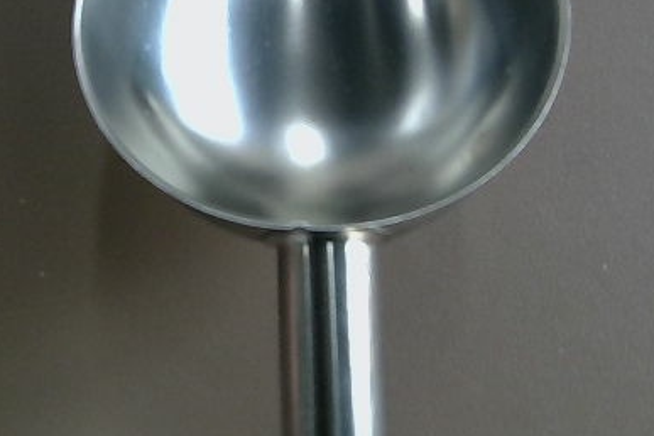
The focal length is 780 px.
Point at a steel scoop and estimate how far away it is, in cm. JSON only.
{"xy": [321, 19], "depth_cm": 15.3}
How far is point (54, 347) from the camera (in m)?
0.208
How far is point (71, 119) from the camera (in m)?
0.218
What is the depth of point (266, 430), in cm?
20.3
